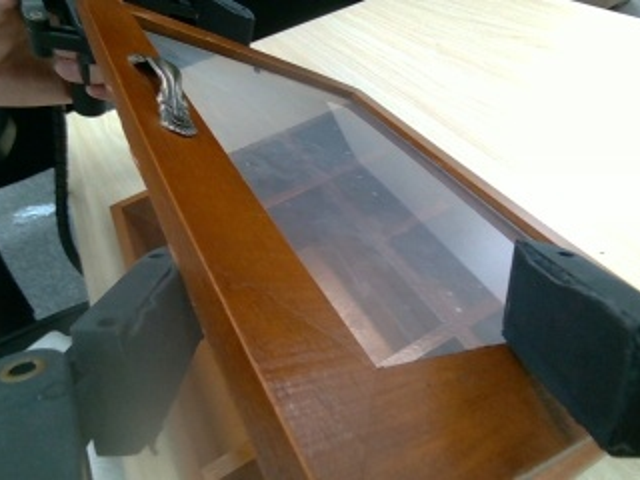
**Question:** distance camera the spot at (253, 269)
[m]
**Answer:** Approx. 0.081 metres.

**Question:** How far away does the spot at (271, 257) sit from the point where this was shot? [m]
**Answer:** Approx. 0.086 metres.

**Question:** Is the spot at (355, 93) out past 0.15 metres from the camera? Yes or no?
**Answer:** Yes.

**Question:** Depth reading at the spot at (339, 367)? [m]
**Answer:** Approx. 0.071 metres.

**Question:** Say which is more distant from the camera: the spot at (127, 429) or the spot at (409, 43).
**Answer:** The spot at (409, 43).

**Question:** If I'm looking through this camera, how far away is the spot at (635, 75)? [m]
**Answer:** Approx. 0.397 metres.

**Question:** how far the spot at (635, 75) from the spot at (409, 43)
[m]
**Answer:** Approx. 0.229 metres.

